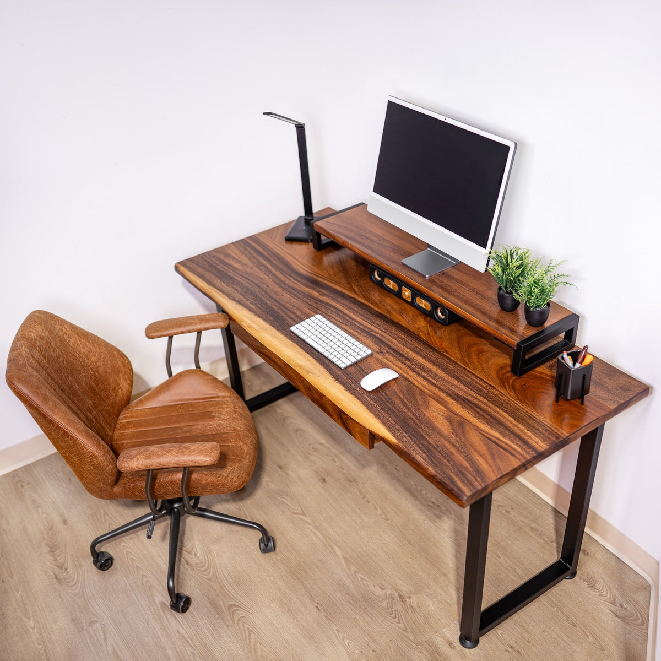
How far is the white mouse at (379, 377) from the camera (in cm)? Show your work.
Opposite edges: (361, 386), (393, 370)
Actual size parallel to the image plane ≈ 10.7 cm
Apparent size = √((393 − 361)² + (386 − 370)²) = 36 px
Focal length ≈ 650 px
Distance from the camera = focal length × actual size ÷ apparent size = 650 × 10.7 ÷ 36 = 193.2 cm
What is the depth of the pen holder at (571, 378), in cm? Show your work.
Opposite edges: (576, 349), (570, 399)
Actual size parallel to the image plane ≈ 14.0 cm
Apparent size = √((576 − 570)² + (399 − 349)²) = 50 px
Distance from the camera = focal length × actual size ÷ apparent size = 650 × 14.0 ÷ 50 = 182.0 cm
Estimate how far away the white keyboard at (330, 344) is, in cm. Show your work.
Opposite edges: (289, 328), (371, 354)
Actual size parallel to the image plane ≈ 28.3 cm
Apparent size = √((371 − 289)² + (354 − 328)²) = 86 px
Distance from the camera = focal length × actual size ÷ apparent size = 650 × 28.3 ÷ 86 = 213.9 cm
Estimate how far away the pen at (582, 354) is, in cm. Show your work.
Opposite edges: (586, 345), (577, 366)
Actual size parallel to the image plane ≈ 6.4 cm
Apparent size = √((586 − 577)² + (366 − 345)²) = 23 px
Distance from the camera = focal length × actual size ÷ apparent size = 650 × 6.4 ÷ 23 = 180.9 cm
